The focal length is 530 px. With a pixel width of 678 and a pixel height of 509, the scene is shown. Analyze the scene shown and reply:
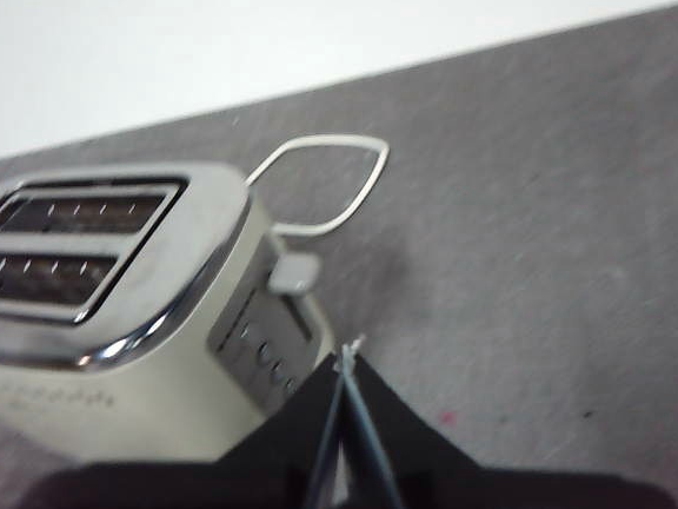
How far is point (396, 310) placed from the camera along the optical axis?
1.463 ft

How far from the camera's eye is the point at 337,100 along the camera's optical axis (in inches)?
28.27

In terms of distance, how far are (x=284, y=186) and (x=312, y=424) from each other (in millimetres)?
542

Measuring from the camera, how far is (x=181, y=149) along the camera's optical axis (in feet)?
2.48

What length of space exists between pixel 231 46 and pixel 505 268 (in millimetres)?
508

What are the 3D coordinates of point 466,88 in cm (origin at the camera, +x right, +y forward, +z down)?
(15.5, 64.2, -20.0)

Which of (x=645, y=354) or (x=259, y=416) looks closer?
(x=259, y=416)

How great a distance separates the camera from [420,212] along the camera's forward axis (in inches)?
20.41

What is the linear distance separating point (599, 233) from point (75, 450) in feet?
1.41

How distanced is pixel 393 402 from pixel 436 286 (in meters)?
0.35

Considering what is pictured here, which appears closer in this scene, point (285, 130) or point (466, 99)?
point (466, 99)

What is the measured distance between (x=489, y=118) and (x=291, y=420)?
55.4 cm

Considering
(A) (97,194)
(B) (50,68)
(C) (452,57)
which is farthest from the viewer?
(B) (50,68)

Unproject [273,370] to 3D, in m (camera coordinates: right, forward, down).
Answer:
(-0.040, 0.329, 0.072)

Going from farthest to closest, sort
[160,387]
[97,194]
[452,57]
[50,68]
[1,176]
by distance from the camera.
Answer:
1. [1,176]
2. [50,68]
3. [452,57]
4. [97,194]
5. [160,387]

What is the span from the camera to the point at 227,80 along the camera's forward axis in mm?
775

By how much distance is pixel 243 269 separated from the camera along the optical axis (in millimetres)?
298

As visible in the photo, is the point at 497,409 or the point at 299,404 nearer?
the point at 299,404

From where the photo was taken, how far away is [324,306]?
473mm

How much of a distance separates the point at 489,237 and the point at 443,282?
6.2 cm

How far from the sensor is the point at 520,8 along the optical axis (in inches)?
25.71

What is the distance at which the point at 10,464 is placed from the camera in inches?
18.04

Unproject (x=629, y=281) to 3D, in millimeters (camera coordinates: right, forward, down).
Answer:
(218, 396, 20)
